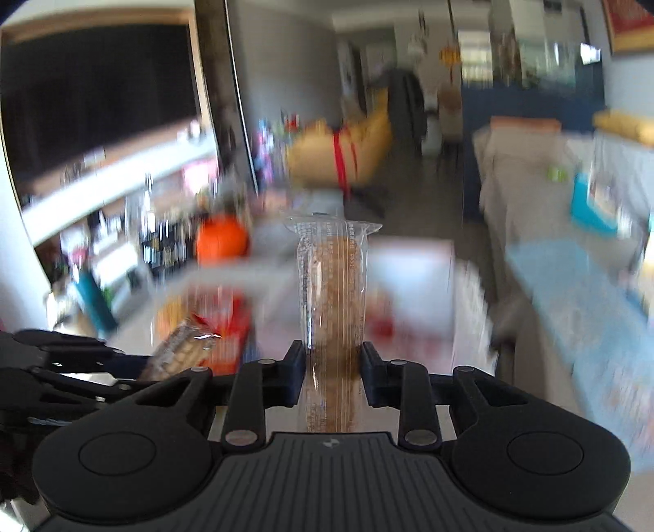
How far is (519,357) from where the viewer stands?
523mm

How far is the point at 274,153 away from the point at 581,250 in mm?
3266

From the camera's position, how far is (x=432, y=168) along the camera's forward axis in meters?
3.064

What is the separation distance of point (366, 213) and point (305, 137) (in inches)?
26.66

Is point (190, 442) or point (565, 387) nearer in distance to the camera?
point (190, 442)

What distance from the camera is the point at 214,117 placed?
7.649 feet

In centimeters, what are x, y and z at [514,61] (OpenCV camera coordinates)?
(112.1, -130.4, 125.5)

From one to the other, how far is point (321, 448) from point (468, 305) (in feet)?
1.241

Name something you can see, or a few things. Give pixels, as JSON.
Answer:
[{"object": "long clear-wrapped biscuit stick pack", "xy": [332, 311]}]

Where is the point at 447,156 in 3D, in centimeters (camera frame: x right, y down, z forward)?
(141.3, -143.5, 331.8)

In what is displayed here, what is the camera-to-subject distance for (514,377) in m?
0.532

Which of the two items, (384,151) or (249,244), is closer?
(249,244)

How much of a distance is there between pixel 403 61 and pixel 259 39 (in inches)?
108.25

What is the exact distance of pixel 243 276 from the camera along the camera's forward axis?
53.4 cm

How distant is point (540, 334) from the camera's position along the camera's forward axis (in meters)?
0.434

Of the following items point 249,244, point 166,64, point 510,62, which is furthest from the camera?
point 166,64

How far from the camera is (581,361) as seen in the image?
343mm

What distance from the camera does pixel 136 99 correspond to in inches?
62.87
